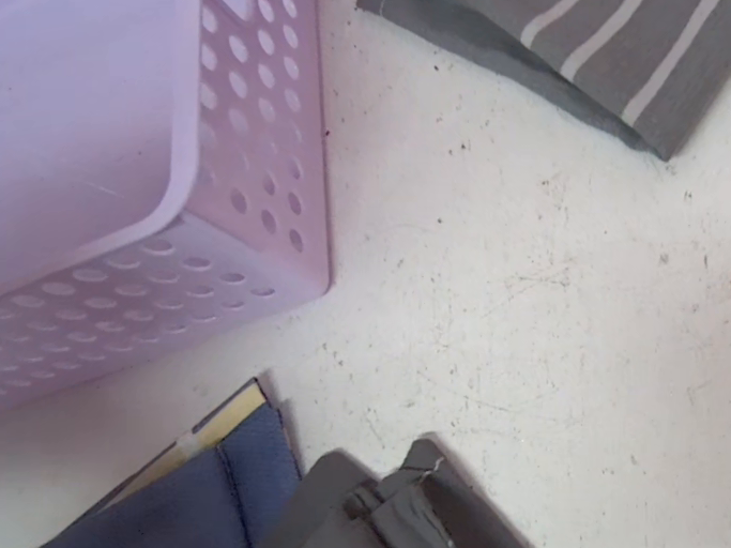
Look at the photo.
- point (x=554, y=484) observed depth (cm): 22.9
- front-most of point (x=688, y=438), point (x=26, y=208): point (x=688, y=438)
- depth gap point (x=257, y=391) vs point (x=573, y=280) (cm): 6.4
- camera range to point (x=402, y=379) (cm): 27.7
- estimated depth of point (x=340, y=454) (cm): 28.1
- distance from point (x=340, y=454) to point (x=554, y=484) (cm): 8.7
